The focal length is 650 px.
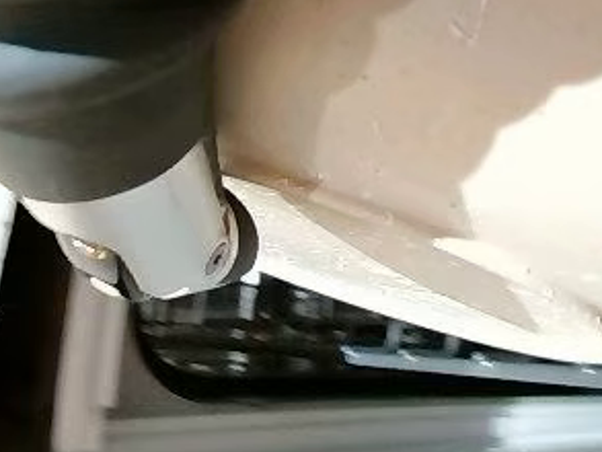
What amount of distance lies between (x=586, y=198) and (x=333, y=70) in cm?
4.5

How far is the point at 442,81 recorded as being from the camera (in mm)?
95

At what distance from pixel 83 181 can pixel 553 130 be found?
2.67 inches

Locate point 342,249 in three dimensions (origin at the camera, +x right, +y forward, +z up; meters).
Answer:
(0.009, 0.145, -0.005)

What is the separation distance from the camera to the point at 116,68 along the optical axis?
6.7 cm

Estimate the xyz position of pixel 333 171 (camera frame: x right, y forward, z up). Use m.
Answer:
(0.006, 0.110, 0.009)

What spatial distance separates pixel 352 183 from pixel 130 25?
54mm

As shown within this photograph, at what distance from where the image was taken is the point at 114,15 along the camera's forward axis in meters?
0.07

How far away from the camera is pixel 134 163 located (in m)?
0.09

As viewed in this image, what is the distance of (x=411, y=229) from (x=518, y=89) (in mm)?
33

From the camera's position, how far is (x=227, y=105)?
0.11 metres

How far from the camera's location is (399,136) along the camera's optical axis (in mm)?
102

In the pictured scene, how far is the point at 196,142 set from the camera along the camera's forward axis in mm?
91

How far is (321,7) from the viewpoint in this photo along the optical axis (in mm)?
92

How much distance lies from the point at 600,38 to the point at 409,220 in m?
0.04

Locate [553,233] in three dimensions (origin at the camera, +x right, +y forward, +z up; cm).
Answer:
(4.2, 10.5, -0.1)

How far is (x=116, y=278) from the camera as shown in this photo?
0.12 meters
